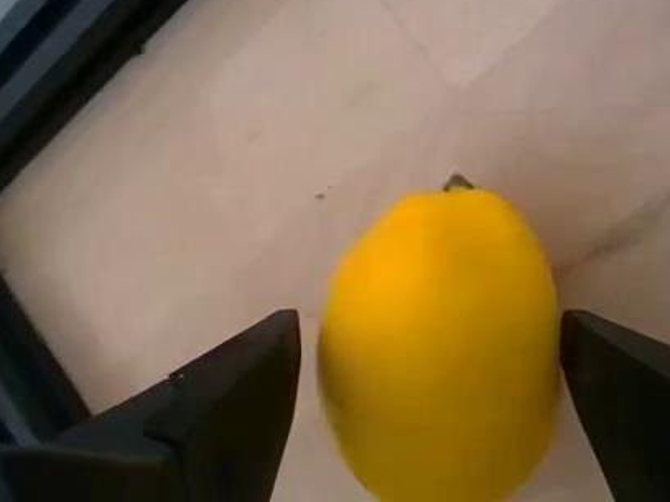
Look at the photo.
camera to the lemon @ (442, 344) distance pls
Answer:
Maybe 8.5 cm.
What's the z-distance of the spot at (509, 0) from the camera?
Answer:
11.8 cm from the camera.
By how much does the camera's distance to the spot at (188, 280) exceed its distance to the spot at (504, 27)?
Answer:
Close to 3.6 cm.
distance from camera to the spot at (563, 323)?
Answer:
Somewhere near 10.7 cm.
